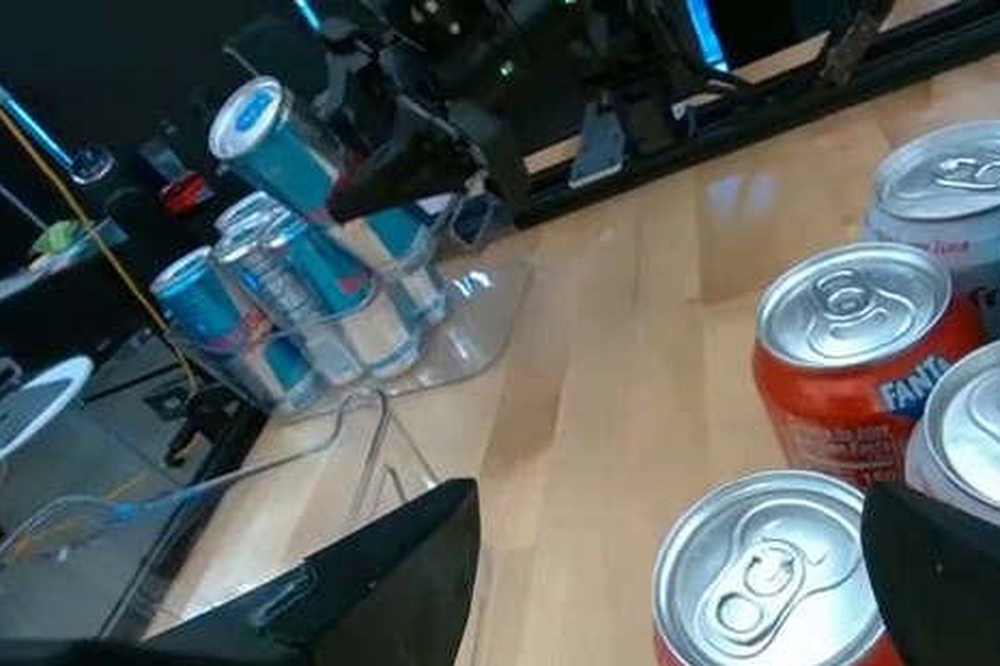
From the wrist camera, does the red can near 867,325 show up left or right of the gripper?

right

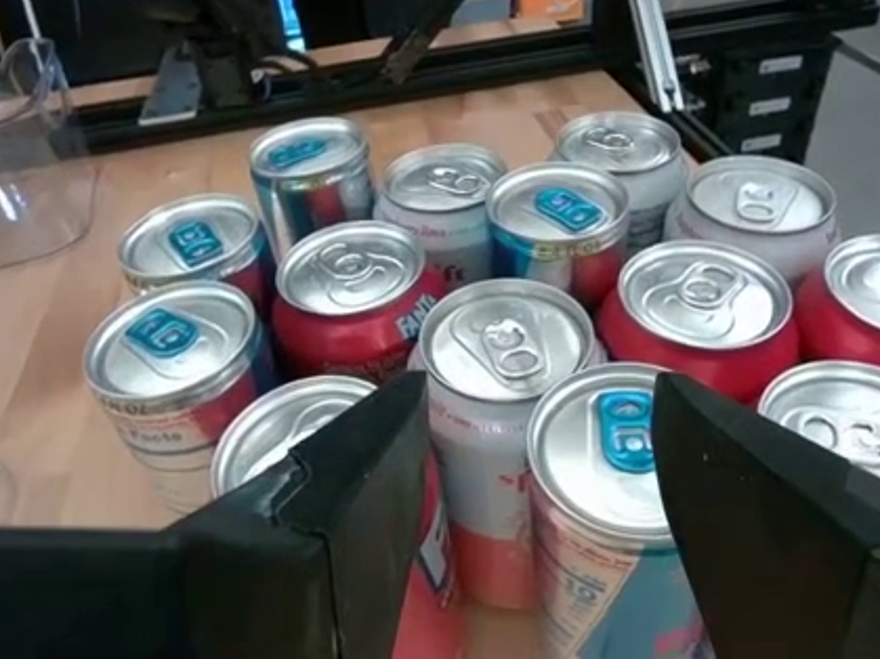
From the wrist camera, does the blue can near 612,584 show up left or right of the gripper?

right

